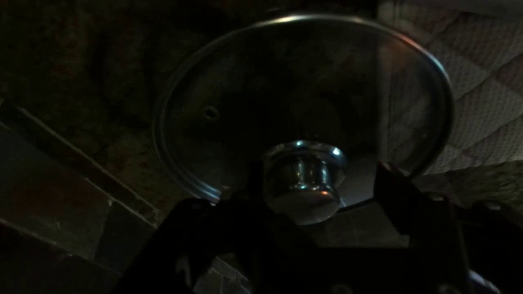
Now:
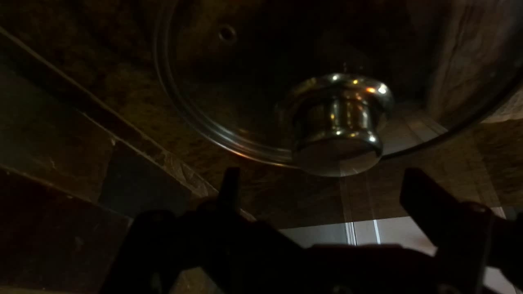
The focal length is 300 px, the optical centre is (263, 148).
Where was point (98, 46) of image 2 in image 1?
[105, 123]
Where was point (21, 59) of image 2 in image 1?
[39, 135]
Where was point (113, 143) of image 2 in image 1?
[110, 204]
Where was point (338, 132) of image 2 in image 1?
[303, 186]
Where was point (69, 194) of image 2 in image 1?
[70, 252]
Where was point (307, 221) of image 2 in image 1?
hidden
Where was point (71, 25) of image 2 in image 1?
[85, 108]
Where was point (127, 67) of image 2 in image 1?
[128, 138]
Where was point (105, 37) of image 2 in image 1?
[112, 116]
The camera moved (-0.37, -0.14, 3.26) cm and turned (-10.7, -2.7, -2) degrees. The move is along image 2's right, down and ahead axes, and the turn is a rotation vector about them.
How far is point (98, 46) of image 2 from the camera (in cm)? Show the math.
In image 1: (105, 123)
Lens distortion: small
Without the rotation = (105, 123) rotated by (10.7, 2.7, 2) degrees = (119, 61)
Shift in x = 119 - 98 = 21 px
Pixels from centre = 119 - 263 = -144 px
Depth = (focal length * move right - pixels from centre * move ahead) / shift = (300 * (-0.37) - (-144) * 3.26) / 21 = (-111 - (-469.44)) / 21 = 358.44 / 21 = 17.1 cm
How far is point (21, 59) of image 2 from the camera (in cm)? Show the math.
In image 1: (39, 135)
Lens distortion: small
Without the rotation = (39, 135) rotated by (10.7, 2.7, 2) degrees = (56, 72)
Shift in x = 56 - 21 = 35 px
Pixels from centre = 56 - 263 = -207 px
Depth = (focal length * move right - pixels from centre * move ahead) / shift = (300 * (-0.37) - (-207) * 3.26) / 35 = (-111 - (-674.82)) / 35 = 563.82 / 35 = 16.1 cm
